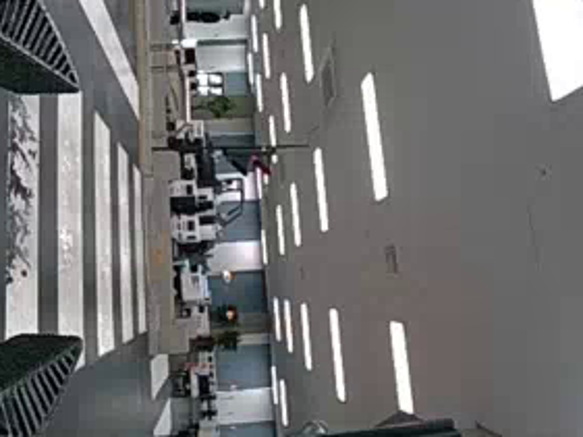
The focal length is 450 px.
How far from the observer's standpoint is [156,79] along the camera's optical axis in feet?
24.502

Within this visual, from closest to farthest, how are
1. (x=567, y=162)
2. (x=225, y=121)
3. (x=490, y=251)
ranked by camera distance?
1. (x=567, y=162)
2. (x=490, y=251)
3. (x=225, y=121)

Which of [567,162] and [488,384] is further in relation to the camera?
[488,384]

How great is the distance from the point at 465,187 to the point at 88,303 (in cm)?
294.1

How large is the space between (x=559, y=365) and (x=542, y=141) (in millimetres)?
1093

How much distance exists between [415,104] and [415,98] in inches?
1.93

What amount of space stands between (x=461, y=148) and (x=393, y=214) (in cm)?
129.5

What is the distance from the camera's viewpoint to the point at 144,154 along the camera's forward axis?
641.3cm

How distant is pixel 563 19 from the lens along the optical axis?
213.2cm

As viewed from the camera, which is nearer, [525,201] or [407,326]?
[525,201]

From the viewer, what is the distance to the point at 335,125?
5976mm

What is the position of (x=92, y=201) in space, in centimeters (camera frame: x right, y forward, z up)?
(-174.7, 378.6, 14.6)

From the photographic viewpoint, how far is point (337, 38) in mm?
5697

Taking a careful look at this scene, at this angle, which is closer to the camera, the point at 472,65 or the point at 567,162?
the point at 567,162

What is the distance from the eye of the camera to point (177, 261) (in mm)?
9188

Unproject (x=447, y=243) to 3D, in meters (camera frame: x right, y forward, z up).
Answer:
(1.090, 3.329, -0.175)

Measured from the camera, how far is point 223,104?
42.432 feet

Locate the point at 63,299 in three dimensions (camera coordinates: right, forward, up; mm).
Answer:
(-1578, 2969, -561)

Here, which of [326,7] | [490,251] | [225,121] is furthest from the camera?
[225,121]

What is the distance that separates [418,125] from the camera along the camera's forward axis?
3.654 meters

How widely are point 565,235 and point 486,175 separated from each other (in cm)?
68.1

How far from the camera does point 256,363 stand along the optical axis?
13.227m

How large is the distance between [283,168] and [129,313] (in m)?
5.713
